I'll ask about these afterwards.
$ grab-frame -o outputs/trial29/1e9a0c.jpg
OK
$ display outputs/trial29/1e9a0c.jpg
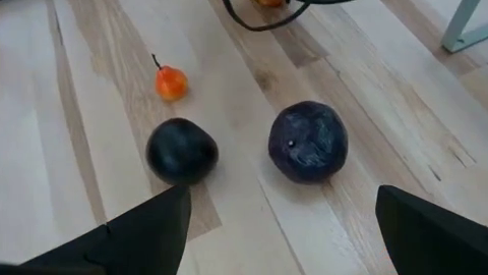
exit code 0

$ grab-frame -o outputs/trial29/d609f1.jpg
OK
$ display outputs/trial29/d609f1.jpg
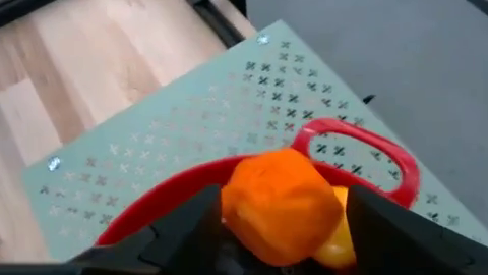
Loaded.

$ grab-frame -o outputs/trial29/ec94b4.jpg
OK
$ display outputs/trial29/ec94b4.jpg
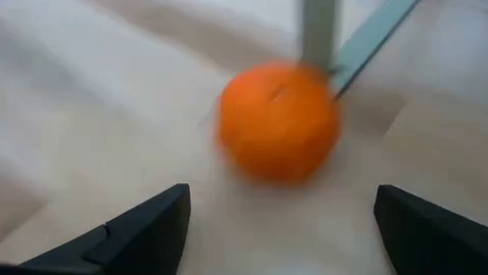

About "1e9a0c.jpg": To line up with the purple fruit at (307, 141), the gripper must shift right.
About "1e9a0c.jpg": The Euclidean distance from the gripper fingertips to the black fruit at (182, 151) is 16.0cm.
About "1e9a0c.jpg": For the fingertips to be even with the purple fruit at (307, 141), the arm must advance 13.3cm.
